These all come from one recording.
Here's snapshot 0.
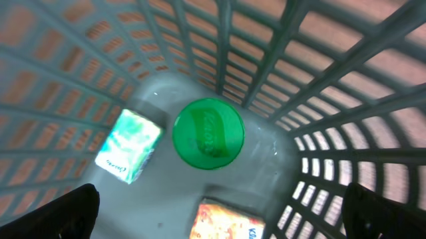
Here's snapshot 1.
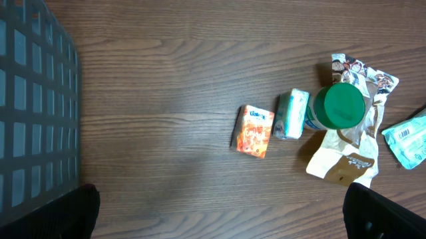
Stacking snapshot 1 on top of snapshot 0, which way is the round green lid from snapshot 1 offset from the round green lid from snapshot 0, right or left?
right
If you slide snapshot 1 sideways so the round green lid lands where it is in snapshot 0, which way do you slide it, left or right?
left
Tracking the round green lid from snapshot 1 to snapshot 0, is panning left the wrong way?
no
